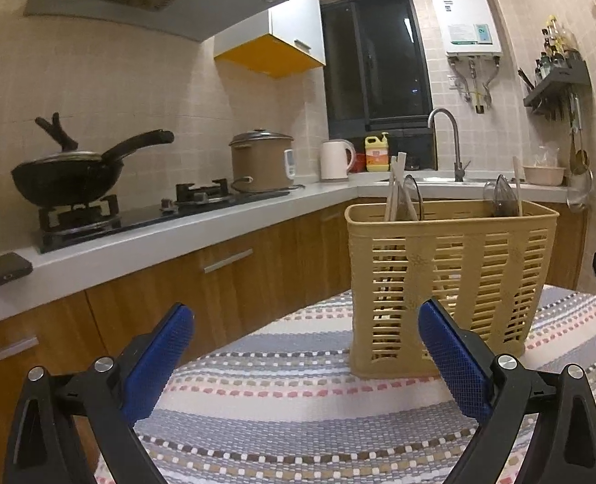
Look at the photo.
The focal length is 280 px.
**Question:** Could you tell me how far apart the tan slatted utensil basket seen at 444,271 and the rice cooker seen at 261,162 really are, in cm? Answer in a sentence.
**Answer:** The segment joining the tan slatted utensil basket seen at 444,271 and the rice cooker seen at 261,162 has a length of 96.7 cm.

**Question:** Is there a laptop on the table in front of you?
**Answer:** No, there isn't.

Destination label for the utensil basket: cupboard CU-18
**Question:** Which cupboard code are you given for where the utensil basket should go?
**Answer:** CU-18

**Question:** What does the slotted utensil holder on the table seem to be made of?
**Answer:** It seems to be made of plastic.

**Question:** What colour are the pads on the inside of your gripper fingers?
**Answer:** Blue

